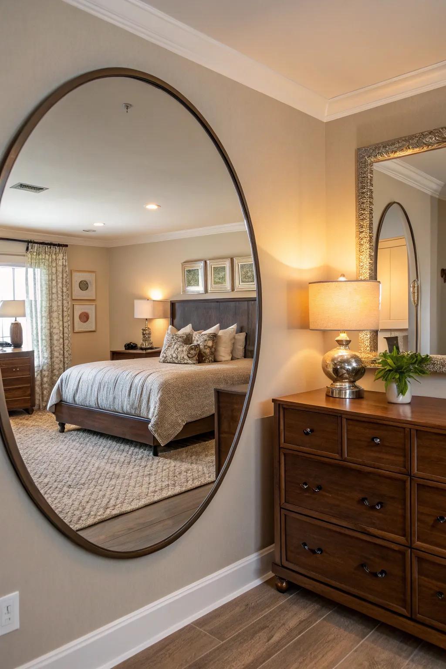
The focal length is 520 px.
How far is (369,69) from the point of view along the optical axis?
256 cm

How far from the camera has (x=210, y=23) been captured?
2166mm

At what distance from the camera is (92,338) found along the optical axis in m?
1.93

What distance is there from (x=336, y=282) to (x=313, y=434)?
73 centimetres

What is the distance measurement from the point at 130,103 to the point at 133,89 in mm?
61

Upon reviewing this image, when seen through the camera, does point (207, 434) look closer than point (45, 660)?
No

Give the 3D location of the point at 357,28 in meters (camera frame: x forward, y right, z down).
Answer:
(2.21, 0.57, -1.29)

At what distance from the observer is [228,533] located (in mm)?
2518

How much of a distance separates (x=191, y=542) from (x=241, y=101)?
2068 mm

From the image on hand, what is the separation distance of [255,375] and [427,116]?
154 cm

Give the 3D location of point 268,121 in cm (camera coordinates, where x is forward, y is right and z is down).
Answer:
(266, 23, -108)

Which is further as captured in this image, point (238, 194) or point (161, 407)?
point (238, 194)

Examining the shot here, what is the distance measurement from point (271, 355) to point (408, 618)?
1.29m

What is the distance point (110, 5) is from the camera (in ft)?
6.39

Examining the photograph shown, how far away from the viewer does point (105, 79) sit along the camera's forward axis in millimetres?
1935

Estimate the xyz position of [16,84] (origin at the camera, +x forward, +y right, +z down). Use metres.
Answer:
(1.71, -0.68, -0.82)

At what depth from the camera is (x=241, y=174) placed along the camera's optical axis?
8.23ft

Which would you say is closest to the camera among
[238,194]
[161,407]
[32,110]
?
[32,110]

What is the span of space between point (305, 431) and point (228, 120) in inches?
59.0

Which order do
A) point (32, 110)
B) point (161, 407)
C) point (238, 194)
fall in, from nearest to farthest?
point (32, 110) → point (161, 407) → point (238, 194)

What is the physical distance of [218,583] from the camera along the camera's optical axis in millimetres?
2449

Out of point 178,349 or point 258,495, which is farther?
point 258,495

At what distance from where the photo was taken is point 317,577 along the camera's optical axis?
2.43m
